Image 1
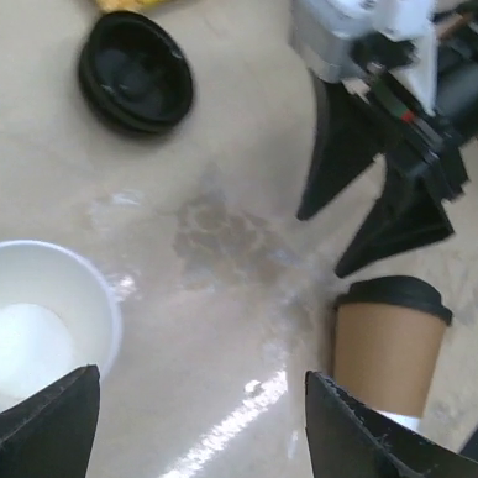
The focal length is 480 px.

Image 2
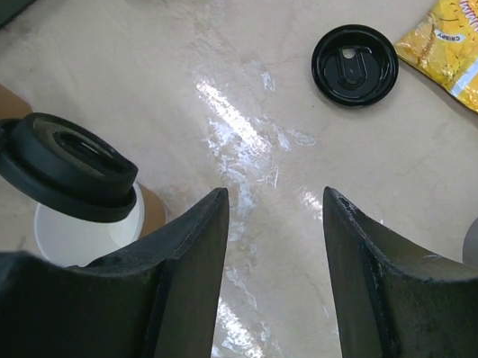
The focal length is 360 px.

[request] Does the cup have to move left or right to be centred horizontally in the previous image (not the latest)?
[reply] right
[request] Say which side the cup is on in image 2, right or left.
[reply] left
